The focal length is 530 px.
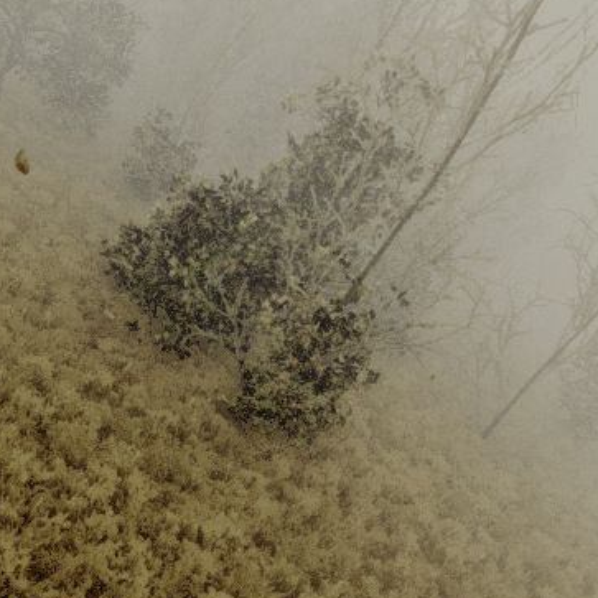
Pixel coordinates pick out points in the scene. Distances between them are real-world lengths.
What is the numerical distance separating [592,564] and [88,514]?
12.2 meters

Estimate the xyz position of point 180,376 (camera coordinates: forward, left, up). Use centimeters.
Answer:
(972, 229, -149)

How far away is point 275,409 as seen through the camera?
28.4 feet

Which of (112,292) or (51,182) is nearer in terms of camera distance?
(112,292)

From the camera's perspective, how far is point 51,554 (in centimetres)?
500

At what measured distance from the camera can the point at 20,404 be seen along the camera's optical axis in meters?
6.60

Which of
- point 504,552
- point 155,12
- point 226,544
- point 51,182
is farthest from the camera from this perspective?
point 155,12

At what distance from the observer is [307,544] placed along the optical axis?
24.2 feet

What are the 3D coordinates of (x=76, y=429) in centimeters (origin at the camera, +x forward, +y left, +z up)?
(681, 311, -181)

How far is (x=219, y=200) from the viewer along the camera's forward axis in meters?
10.2

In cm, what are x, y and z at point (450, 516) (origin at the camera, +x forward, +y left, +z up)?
(1131, -313, -464)

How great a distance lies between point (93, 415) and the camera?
755 cm

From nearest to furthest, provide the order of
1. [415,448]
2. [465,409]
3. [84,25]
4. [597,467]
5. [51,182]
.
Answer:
[415,448] → [51,182] → [465,409] → [597,467] → [84,25]

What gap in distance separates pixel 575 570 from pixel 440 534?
4177 millimetres

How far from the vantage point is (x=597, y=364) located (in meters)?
23.1

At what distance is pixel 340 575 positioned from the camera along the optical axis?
761 cm

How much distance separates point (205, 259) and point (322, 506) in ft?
15.6

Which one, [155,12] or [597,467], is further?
[155,12]

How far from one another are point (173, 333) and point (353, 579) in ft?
17.8

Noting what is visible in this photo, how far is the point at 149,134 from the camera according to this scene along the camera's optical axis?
66.0 ft

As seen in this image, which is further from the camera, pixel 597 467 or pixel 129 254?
pixel 597 467

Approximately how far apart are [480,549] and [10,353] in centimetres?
961

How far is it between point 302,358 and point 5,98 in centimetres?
2316
